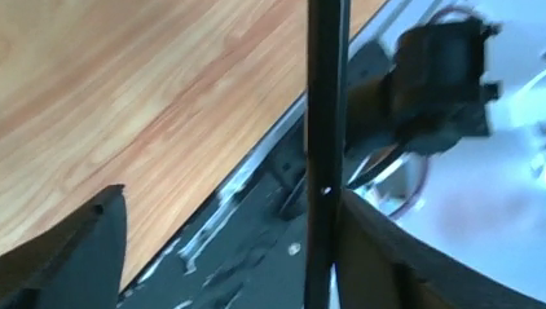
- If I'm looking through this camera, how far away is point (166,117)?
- It's about 398 mm away.
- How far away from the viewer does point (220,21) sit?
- Close to 444 mm.
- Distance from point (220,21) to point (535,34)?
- Roughly 227 mm.
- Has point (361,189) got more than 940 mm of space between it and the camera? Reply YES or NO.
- NO
